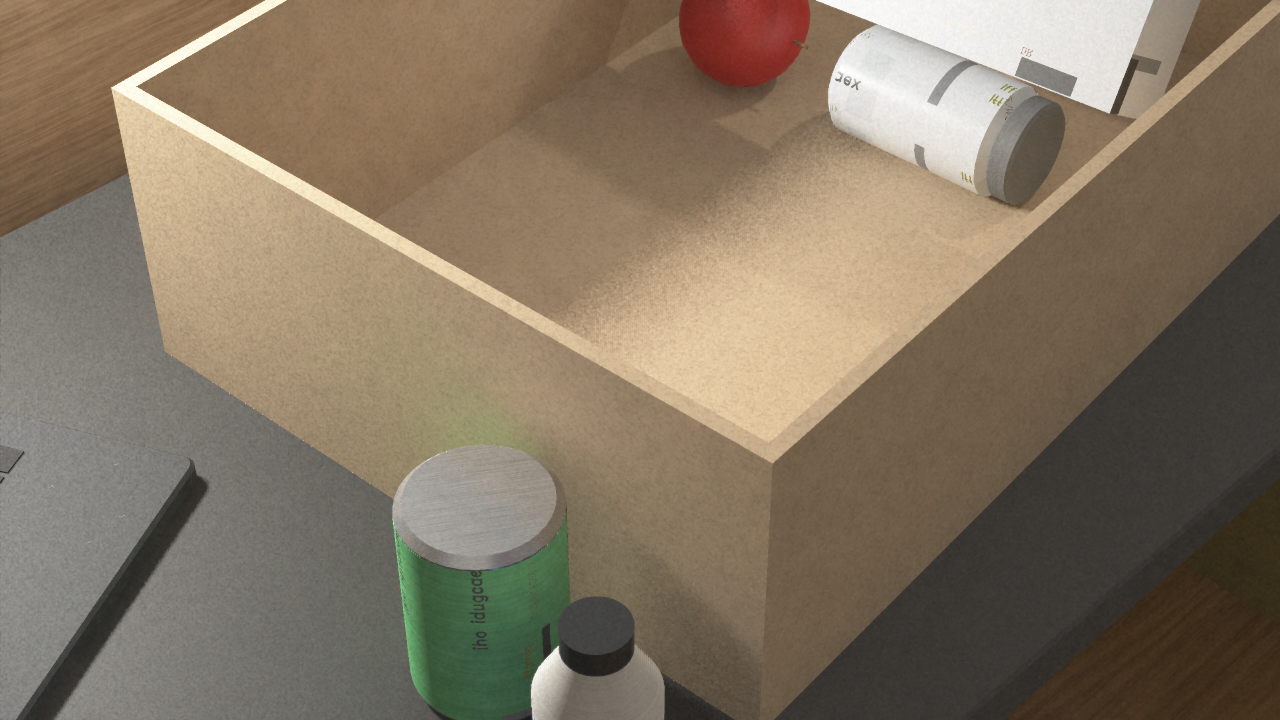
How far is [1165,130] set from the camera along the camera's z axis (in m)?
1.031

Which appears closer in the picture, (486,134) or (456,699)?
(456,699)

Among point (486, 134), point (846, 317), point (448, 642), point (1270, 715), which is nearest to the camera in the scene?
point (448, 642)

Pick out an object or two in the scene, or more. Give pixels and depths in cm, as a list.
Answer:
- jar (946,114): 121.2 cm

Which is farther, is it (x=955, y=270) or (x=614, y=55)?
(x=614, y=55)

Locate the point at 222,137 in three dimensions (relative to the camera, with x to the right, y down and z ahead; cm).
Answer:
(-19.5, -10.4, 101.1)

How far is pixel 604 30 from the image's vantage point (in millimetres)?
1330

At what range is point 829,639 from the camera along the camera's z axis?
979 millimetres

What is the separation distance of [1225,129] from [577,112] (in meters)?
0.397

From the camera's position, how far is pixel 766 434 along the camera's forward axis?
3.612 feet

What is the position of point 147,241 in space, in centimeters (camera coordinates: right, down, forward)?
(-25.0, -6.0, 110.1)

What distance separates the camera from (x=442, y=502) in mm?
917

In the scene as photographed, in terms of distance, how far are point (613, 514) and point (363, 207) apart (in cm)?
34.6

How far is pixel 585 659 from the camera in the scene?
833mm

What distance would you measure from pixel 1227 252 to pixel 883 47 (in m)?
0.225

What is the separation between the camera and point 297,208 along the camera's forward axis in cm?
98.5

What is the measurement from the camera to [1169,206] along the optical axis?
108.3cm

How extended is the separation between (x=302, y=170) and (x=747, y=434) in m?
0.400
